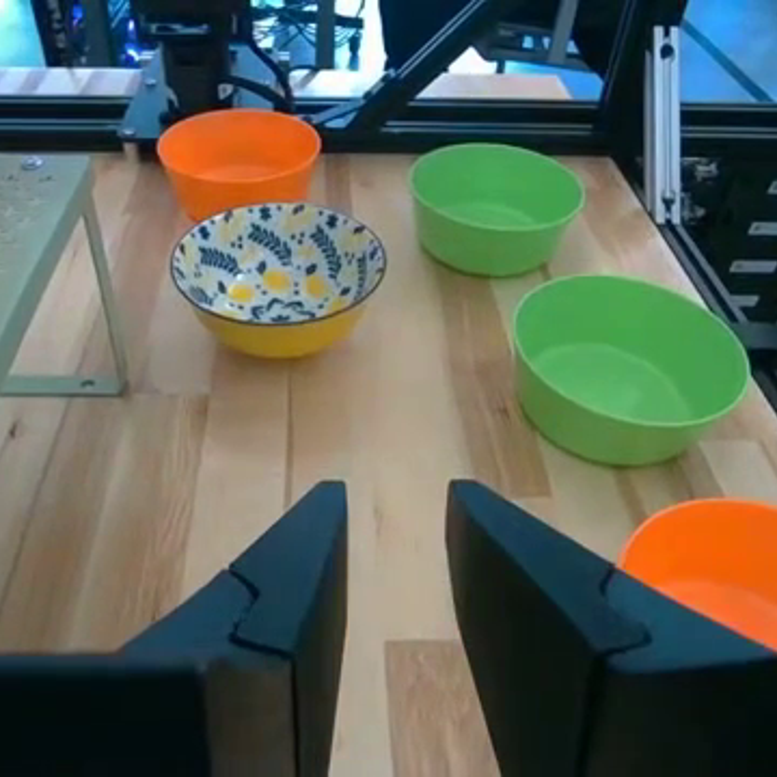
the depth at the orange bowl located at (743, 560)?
11.5 in
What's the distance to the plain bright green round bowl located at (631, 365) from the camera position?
16.3 in
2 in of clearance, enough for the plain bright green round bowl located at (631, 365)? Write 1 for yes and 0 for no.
0
